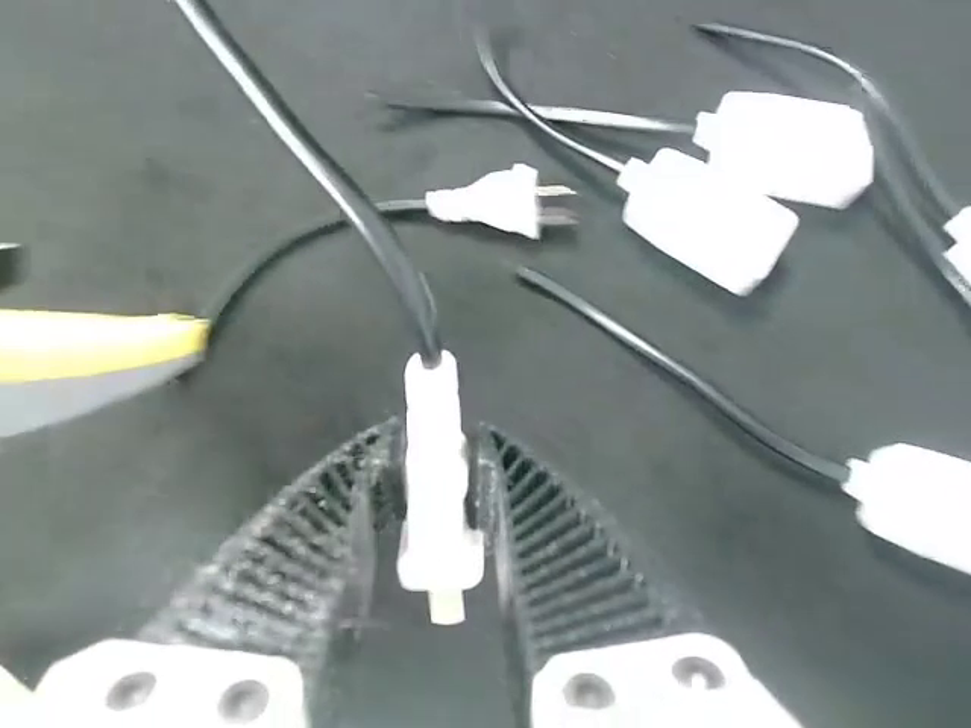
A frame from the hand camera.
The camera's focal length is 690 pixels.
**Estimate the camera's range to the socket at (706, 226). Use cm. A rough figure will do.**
I'd say 24 centimetres.

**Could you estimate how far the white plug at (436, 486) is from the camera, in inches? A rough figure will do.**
Looks like 5 inches.

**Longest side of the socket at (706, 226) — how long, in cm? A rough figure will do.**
My estimate is 6 centimetres.

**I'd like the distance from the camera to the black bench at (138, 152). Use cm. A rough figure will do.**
Roughly 29 centimetres from the viewpoint.

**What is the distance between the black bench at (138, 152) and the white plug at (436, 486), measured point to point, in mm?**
Best guess: 244 millimetres.

